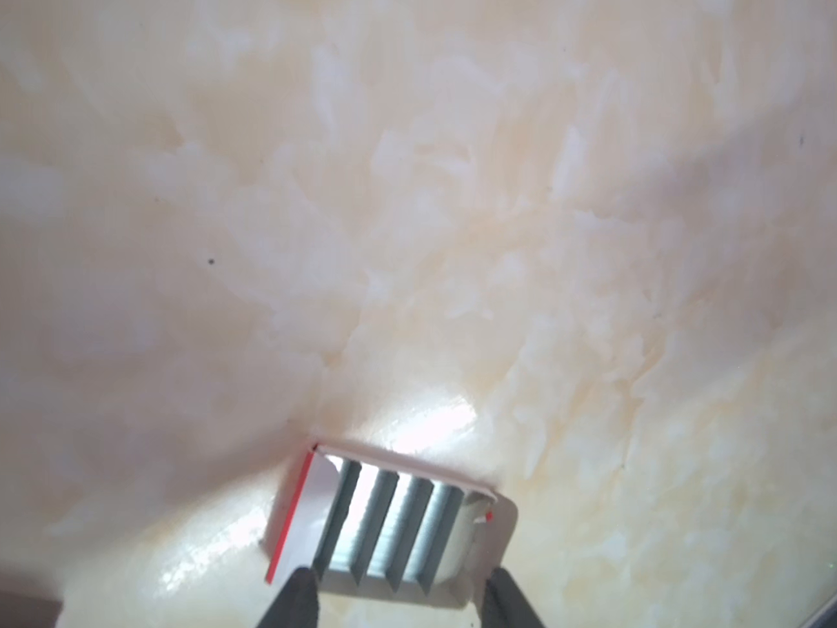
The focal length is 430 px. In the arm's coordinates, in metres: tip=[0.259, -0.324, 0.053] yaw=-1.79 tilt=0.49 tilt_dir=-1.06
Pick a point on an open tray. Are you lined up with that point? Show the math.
Open tray: pixel (296, 516)
Going straight down, the gripper lands at: (341, 500)
Error right in the picture ≈ -0.014 m
Error up in the picture ≈ -0.001 m
Picture right, in the arm's axes = (cos(yaw), sin(yaw)) = (cos(-1.79), sin(-1.79)) = (-0.217, -0.976)
Picture up, in the arm's axes = (-sin(yaw), cos(yaw)) = (0.976, -0.217)
Move = error right × picture right + error up × picture up = -0.014 × (-0.217, -0.976) + (-0.001) × (0.976, -0.217) = (0.002, 0.014) m
New position = tip + move = (0.259, -0.324) + (0.002, 0.014) = (0.261, -0.310) m
Distance to move = √(0.002² + 0.014²) = 0.014 m
Lined up (within 0.02 m)? 0.014 < 0.02, so yes
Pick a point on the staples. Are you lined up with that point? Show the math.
Staples: pixel (392, 528)
Going straight down, the gripper lands at: (341, 500)
Error right in the picture ≈ 0.017 m
Error up in the picture ≈ -0.014 m
Picture right, in the arm's axes = (cos(yaw), sin(yaw)) = (cos(-1.79), sin(-1.79)) = (-0.217, -0.976)
Picture up, in the arm's axes = (-sin(yaw), cos(yaw)) = (0.976, -0.217)
Move = error right × picture right + error up × picture up = 0.017 × (-0.217, -0.976) + (-0.014) × (0.976, -0.217) = (-0.017, -0.014) m
New position = tip + move = (0.259, -0.324) + (-0.017, -0.014) = (0.242, -0.338) m
Distance to move = √((-0.017)² + (-0.014)²) = 0.022 m
Lined up (within 0.02 m)? 0.022 ≥ 0.02, so no
